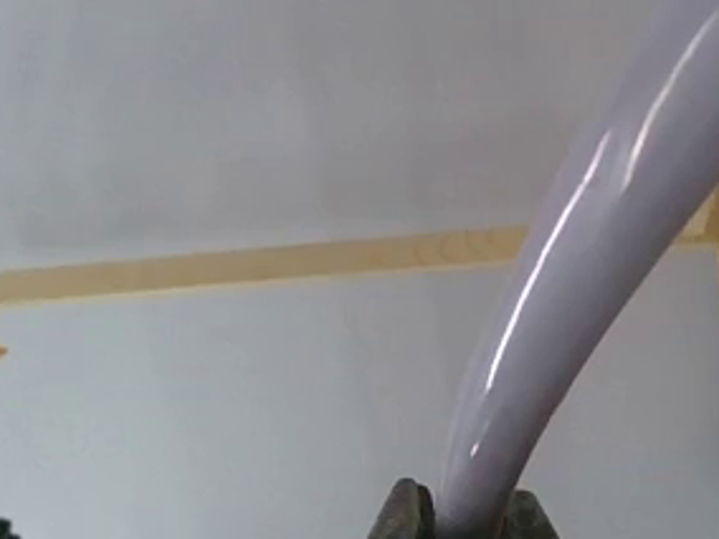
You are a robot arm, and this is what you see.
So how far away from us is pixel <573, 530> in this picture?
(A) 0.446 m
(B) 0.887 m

B

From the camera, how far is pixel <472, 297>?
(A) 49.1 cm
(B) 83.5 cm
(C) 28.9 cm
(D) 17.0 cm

B

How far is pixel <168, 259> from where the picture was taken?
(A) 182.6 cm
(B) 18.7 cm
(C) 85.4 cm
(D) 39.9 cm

C

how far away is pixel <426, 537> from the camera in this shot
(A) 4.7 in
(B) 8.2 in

A

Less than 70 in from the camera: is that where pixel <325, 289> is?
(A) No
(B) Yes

B

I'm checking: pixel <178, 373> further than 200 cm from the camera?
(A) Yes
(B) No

B

